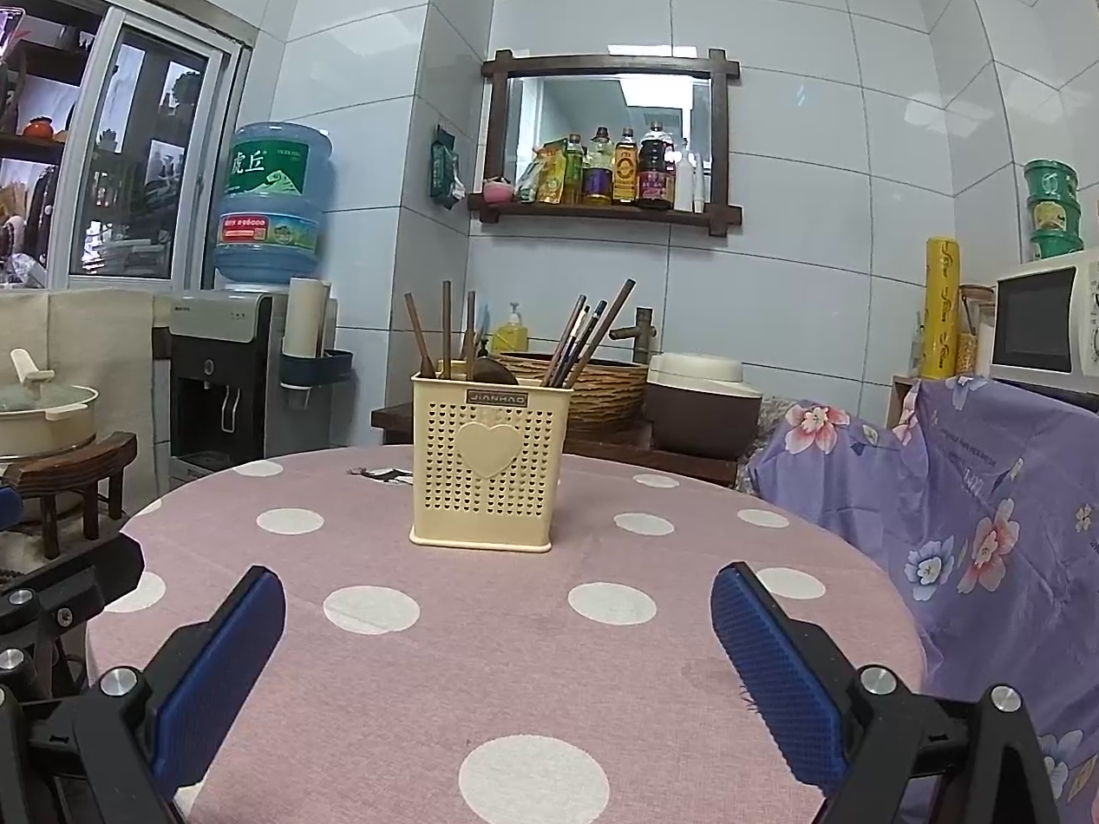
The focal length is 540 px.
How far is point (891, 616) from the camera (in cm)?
34.5
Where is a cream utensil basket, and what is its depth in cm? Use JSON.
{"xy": [488, 446], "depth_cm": 46.7}
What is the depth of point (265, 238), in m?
1.055
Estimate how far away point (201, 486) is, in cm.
56.1
